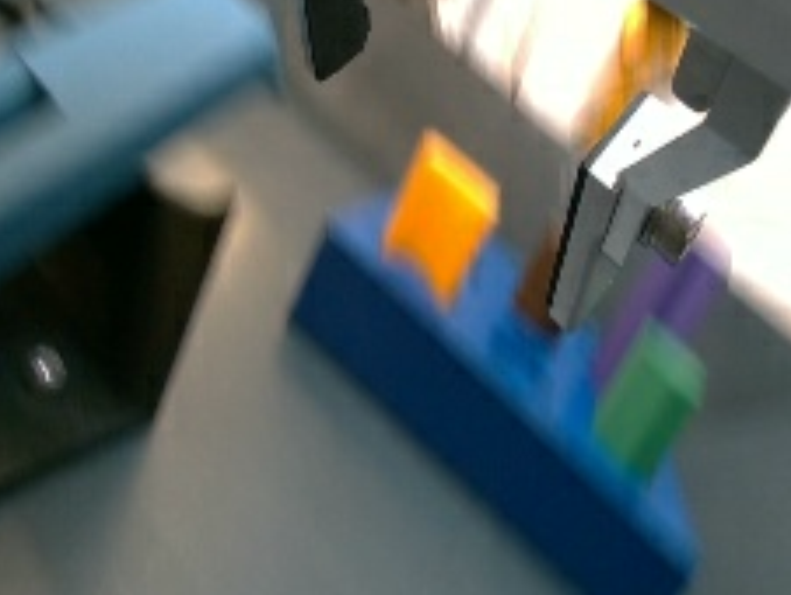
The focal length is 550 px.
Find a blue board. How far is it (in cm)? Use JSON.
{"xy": [505, 404], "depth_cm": 28.0}
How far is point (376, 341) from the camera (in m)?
0.295
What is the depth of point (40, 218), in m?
0.162
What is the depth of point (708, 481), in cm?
42.4
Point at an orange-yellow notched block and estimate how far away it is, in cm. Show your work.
Location: (442, 211)
Edges: (401, 197), (481, 240)
Span in the image = √((481 − 401)² + (240 − 197)²) = 91 px
True span ≈ 5.0 cm
Distance from the camera = focal length × true span ÷ span in the image = 550 × 5.0 ÷ 91 = 30.2 cm
